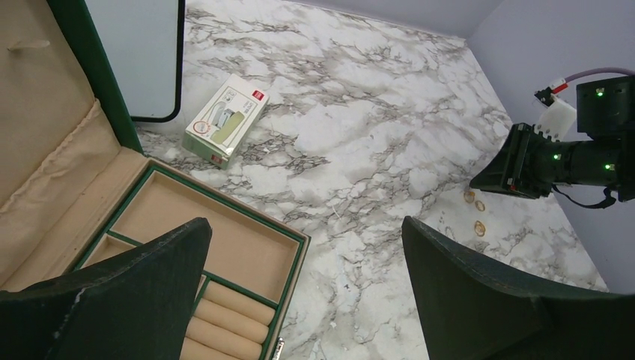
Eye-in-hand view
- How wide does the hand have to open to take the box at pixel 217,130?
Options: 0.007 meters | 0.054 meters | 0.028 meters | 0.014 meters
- 0.054 meters
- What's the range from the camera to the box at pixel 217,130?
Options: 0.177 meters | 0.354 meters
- 0.354 meters
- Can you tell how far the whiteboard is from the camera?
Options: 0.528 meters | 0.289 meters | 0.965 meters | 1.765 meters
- 0.289 meters
